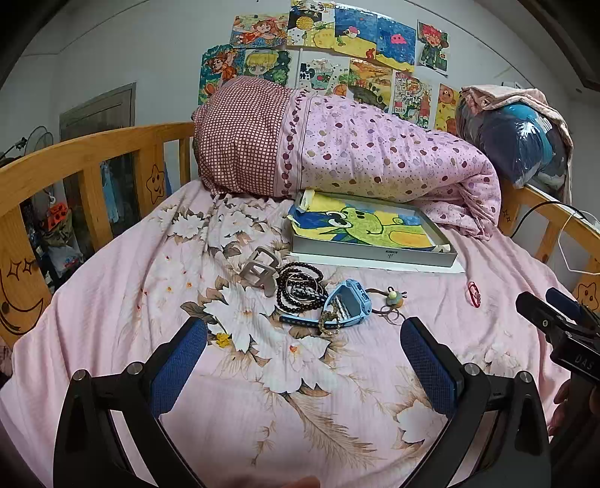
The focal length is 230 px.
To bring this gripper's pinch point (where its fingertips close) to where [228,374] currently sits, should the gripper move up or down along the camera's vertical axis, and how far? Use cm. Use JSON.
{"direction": "down", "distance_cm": 8.5}

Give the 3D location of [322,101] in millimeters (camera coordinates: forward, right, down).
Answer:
(579, 63, -450)

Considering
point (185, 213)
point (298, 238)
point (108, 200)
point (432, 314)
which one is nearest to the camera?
point (432, 314)

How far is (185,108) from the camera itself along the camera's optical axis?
0.997 m

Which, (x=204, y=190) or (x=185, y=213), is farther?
(x=204, y=190)

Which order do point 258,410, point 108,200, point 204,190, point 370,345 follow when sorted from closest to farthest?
point 258,410 < point 370,345 < point 204,190 < point 108,200

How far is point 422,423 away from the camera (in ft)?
0.512

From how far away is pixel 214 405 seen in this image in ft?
0.535

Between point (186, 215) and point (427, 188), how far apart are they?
61.3cm

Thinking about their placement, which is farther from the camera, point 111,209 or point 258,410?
point 111,209

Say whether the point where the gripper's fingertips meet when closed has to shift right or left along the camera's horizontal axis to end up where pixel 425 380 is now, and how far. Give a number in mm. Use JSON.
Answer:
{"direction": "right", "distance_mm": 51}

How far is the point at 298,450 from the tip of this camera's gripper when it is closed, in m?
0.127

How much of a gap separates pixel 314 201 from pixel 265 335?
0.415m

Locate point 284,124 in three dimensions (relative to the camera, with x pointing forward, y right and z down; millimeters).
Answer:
(525, -43, -328)

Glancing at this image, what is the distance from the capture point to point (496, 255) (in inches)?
17.45

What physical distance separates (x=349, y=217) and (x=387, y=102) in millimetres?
972

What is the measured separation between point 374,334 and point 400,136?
53.4 centimetres

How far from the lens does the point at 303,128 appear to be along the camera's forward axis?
53.1 centimetres

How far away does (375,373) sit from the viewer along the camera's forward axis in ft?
0.698

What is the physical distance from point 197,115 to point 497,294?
967mm

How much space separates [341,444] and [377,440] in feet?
0.108

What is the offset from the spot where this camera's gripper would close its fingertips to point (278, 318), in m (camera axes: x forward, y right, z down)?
(0.145, -0.028, 0.045)

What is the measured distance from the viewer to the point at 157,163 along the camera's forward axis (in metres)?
0.474

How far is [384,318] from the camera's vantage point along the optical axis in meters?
0.288

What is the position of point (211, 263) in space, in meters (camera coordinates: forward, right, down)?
(0.341, -0.140, 0.016)

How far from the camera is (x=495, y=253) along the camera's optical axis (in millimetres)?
454

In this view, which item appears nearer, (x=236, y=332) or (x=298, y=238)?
(x=236, y=332)
